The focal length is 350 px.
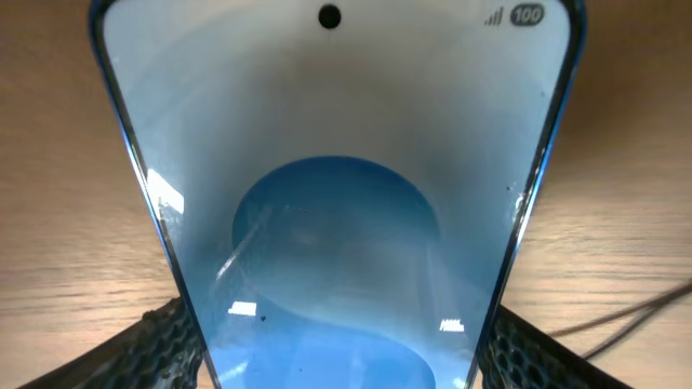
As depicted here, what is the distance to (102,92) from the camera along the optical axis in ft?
0.531

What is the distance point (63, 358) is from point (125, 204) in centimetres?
13.3

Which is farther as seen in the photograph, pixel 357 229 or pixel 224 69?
pixel 357 229

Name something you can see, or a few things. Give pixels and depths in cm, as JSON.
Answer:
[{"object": "phone", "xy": [336, 130], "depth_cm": 16.8}]

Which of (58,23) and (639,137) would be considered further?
(639,137)

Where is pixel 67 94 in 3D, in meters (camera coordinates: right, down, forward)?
(-0.130, -0.047, 0.162)

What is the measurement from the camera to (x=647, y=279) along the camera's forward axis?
0.690 ft

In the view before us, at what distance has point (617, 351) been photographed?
0.236 metres

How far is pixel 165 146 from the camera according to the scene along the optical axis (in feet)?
0.552

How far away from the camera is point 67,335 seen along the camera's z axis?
223 mm

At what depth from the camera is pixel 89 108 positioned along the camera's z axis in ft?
0.541

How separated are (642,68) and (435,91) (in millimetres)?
97

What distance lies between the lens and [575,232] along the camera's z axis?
196mm

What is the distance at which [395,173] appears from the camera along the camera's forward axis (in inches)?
6.91

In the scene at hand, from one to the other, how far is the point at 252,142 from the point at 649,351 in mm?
290

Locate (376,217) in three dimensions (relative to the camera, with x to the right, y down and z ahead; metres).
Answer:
(0.015, 0.011, 0.181)

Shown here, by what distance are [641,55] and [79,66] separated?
255mm

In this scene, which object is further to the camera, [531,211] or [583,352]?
[583,352]
